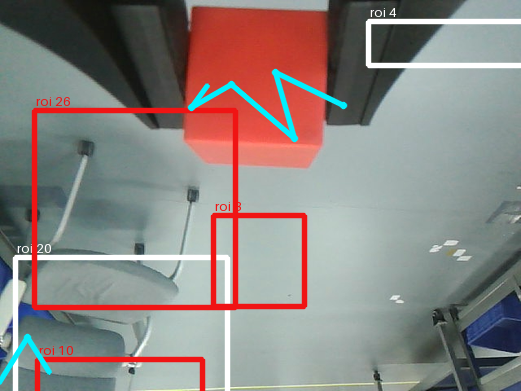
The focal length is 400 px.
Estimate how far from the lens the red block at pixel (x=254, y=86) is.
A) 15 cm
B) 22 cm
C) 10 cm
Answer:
C
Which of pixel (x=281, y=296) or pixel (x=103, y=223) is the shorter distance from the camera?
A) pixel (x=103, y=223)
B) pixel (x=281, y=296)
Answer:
A
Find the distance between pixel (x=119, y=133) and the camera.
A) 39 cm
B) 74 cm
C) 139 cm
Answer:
C
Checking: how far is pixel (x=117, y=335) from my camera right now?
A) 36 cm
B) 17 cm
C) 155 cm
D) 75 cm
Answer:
C
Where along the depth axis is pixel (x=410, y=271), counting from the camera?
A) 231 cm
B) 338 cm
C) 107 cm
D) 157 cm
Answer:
A
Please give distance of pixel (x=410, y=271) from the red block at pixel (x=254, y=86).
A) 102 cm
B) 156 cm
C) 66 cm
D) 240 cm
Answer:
D
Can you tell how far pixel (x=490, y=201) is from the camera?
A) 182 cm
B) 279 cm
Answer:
A
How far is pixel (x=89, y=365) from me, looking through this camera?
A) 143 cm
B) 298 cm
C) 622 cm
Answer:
A
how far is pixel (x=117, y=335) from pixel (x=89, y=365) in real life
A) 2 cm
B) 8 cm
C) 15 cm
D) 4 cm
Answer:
C
